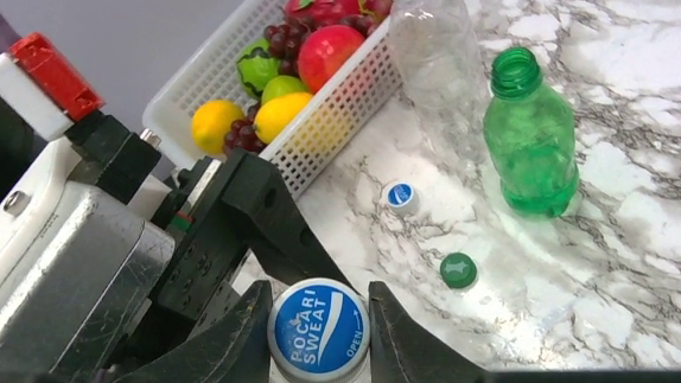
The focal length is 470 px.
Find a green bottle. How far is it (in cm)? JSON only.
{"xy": [529, 128], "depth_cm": 30.9}
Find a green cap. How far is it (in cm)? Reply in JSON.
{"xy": [458, 269], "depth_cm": 39.8}
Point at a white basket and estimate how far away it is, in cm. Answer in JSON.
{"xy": [368, 80], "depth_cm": 49.6}
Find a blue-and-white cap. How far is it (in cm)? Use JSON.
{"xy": [318, 326], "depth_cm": 12.4}
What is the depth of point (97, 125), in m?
0.105
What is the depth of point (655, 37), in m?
0.434
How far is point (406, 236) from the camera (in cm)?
45.4
